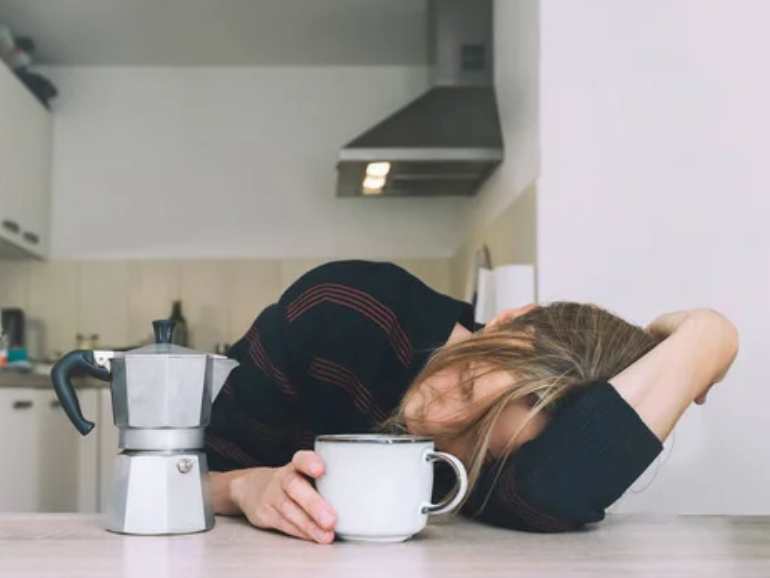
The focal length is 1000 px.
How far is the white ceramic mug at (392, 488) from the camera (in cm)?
78.9
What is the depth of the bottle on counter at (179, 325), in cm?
371.7
